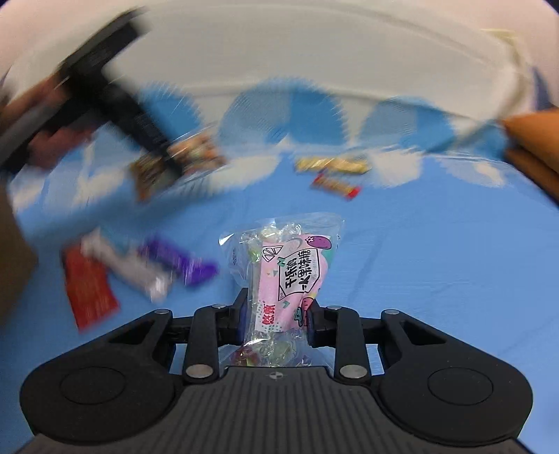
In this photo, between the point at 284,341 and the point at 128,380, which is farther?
the point at 284,341

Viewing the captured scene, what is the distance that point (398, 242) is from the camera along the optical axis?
28.8 centimetres

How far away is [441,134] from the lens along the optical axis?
51.2 centimetres

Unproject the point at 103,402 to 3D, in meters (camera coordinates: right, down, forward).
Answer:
(-0.037, 0.036, 0.038)

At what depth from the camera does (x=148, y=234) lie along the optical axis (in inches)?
12.00

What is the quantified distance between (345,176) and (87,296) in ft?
1.341

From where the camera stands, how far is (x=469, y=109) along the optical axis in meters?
0.497

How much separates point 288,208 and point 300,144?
9.12 inches

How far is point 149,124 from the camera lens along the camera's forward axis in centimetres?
20.3

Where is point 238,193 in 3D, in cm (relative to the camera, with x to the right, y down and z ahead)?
(-5.8, -6.0, 38.2)

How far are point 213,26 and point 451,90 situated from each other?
57.9 cm

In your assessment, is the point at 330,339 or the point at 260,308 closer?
the point at 330,339

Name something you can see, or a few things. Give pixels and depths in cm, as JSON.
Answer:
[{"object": "pink candy bag", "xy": [286, 276], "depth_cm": 13.0}]

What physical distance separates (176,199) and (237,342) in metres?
0.325

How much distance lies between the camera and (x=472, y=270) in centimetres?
24.4

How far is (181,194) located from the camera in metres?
0.382

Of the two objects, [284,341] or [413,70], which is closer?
[284,341]

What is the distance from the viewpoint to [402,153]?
1.646 feet
